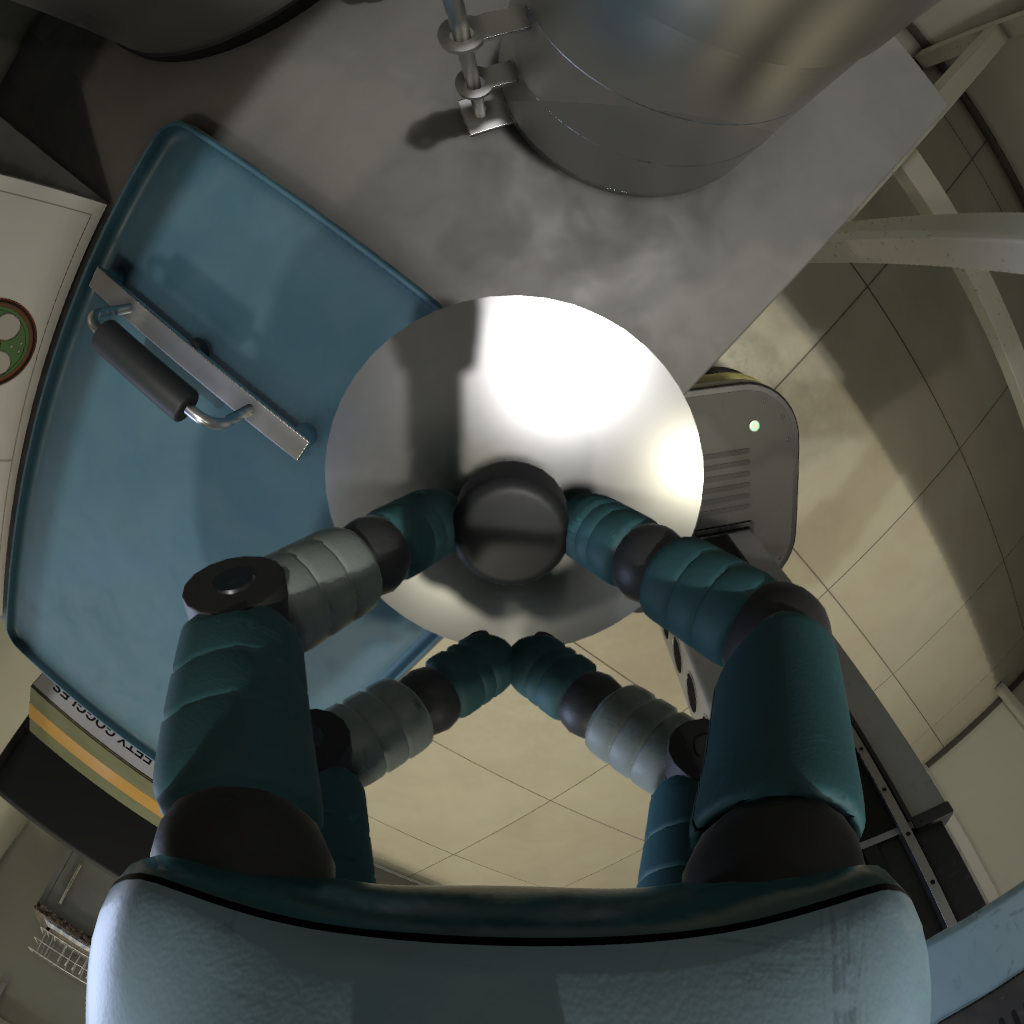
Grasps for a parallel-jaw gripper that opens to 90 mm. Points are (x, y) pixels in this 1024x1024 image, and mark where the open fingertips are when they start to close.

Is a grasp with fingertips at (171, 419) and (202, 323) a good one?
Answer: Yes

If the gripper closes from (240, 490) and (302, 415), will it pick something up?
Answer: No

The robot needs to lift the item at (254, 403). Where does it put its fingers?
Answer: [[147, 406], [191, 306]]

